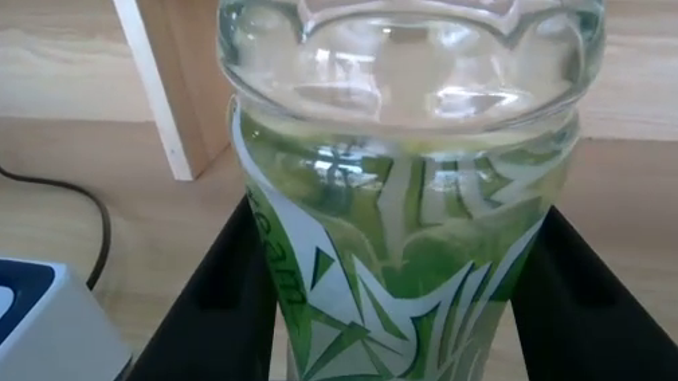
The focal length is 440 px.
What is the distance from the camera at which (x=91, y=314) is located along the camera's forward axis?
191 mm

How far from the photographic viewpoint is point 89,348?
0.188 meters

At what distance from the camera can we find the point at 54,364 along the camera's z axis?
0.172m

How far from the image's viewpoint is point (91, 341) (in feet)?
0.622

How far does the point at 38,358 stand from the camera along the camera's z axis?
0.166 meters
